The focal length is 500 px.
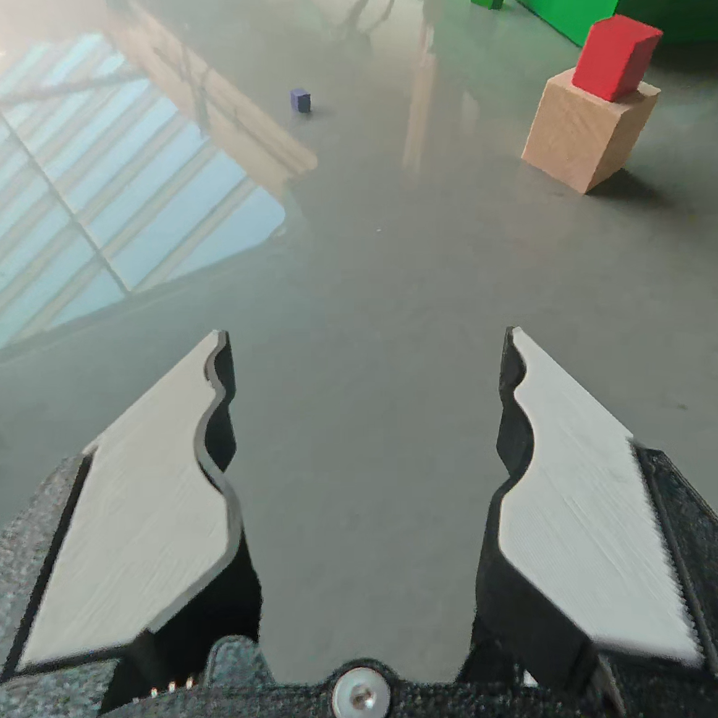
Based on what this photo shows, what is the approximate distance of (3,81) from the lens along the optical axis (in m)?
0.360

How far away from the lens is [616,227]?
0.301 m

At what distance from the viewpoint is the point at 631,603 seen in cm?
6.3

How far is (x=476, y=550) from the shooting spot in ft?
0.577

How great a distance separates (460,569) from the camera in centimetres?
17.1

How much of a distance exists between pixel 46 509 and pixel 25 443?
0.455 ft

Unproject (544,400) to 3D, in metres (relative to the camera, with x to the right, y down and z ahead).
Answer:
(0.039, 0.009, 0.103)

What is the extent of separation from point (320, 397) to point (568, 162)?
230 millimetres

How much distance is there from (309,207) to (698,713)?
28.1 centimetres

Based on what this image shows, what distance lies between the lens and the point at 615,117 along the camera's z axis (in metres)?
0.285

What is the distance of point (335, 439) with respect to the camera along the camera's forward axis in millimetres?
201

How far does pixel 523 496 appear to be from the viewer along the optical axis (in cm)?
7.9

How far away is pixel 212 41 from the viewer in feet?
1.383

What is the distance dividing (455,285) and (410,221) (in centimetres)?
5.6

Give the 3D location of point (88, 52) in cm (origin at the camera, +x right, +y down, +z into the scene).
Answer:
(-20.2, -22.8, 39.5)

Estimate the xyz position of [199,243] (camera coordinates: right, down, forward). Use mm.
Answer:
(-84, -60, 270)
